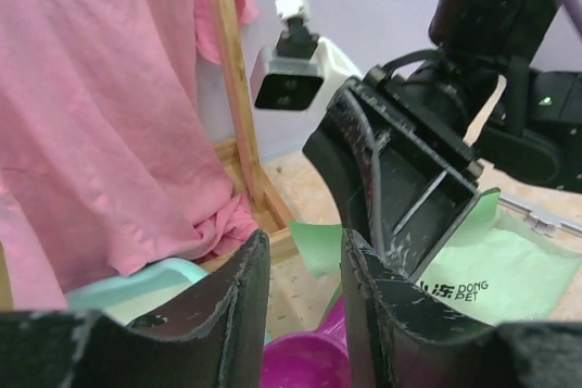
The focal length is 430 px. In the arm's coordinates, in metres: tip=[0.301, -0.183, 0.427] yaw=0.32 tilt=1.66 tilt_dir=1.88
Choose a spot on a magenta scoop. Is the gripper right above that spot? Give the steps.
Magenta scoop: at (308, 363)
Spot straight below the gripper: (313, 330)
Gap right in the image ≈ -0.003 m
Gap up in the image ≈ -0.009 m
Image right, in the arm's axes = (cos(yaw), sin(yaw)) = (cos(0.32), sin(0.32)) = (0.949, 0.315)
Image up, in the arm's axes = (-sin(yaw), cos(yaw)) = (-0.315, 0.949)
Move = gap right · image right + gap up · image up = -0.003 · (0.949, 0.315) + (-0.009) · (-0.315, 0.949) = (0.000, -0.009) m
New position = tip + move = (0.301, -0.183) + (0.000, -0.009) = (0.301, -0.192) m
Distance to move = √(0.000² + (-0.009)²) = 0.009 m
Lined up (within 0.02 m)? 0.009 < 0.02, so yes
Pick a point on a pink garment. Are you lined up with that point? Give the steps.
Pink garment: at (81, 21)
Spot straight below the gripper: (313, 330)
Gap right in the image ≈ -0.178 m
Gap up in the image ≈ 0.231 m
Image right, in the arm's axes = (cos(yaw), sin(yaw)) = (cos(0.32), sin(0.32)) = (0.949, 0.315)
Image up, in the arm's axes = (-sin(yaw), cos(yaw)) = (-0.315, 0.949)
Move = gap right · image right + gap up · image up = -0.178 · (0.949, 0.315) + 0.231 · (-0.315, 0.949) = (-0.242, 0.163) m
New position = tip + move = (0.301, -0.183) + (-0.242, 0.163) = (0.059, -0.020) m
Distance to move = √((-0.242)² + 0.163²) = 0.292 m
Lined up (within 0.02 m)? 0.292 ≥ 0.02, so no
